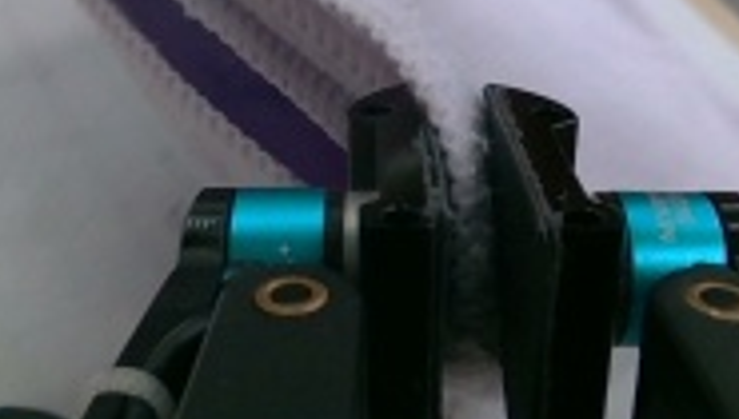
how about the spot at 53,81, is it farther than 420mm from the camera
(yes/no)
No.

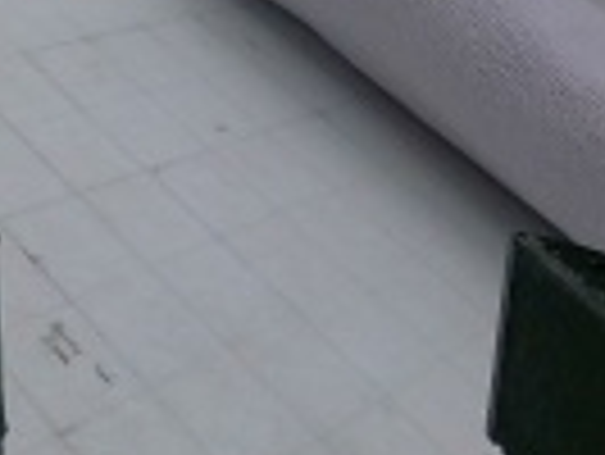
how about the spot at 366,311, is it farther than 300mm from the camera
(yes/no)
No.

